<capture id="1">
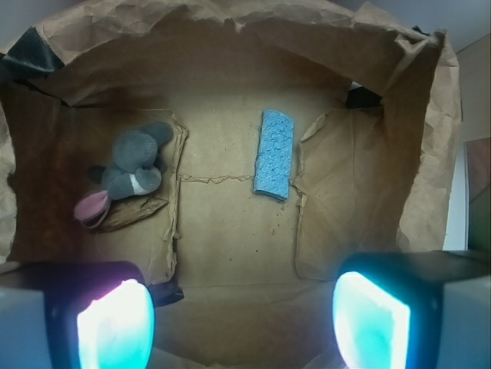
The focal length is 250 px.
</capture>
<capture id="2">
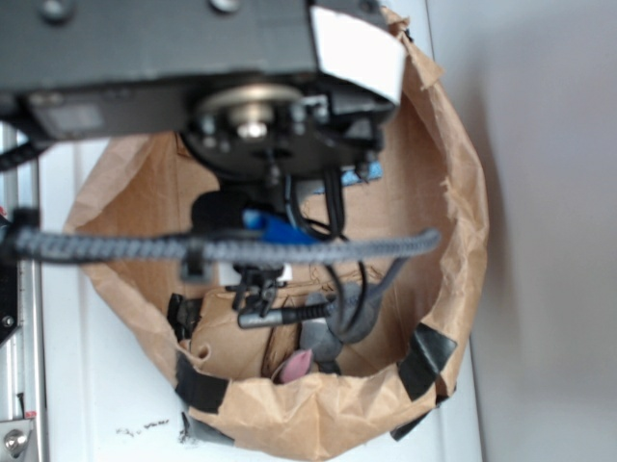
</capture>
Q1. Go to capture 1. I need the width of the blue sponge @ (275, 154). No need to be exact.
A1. about 3 cm

